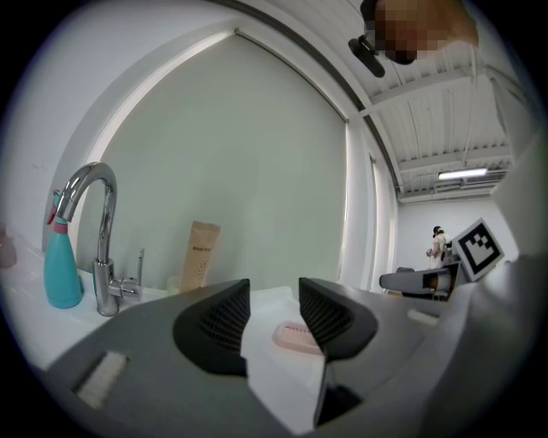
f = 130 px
Question: I need to know which of the point at [378, 120] and the point at [275, 226] is farther from the camera. Answer in JSON.
Answer: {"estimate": "point at [378, 120]"}

Question: Please determine whether the point at [245, 137] is closer to the camera than the point at [357, 171]. Answer in JSON.
Answer: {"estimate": true}

Question: What's the distance to the point at [364, 152] from the camera position? In inches, please. Answer in JSON.
Answer: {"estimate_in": 41.9}

